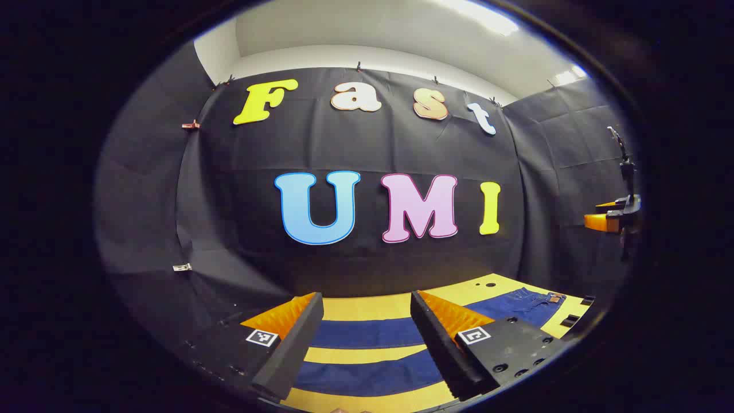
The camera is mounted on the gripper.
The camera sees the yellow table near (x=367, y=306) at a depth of 26.8 inches.
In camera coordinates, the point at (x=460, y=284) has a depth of 32.6 inches.
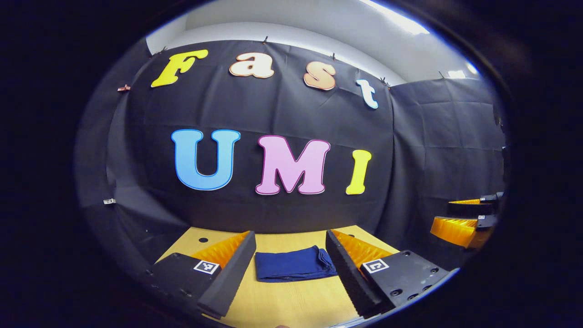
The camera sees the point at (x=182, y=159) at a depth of 19.9 inches.
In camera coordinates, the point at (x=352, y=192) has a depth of 29.8 inches.
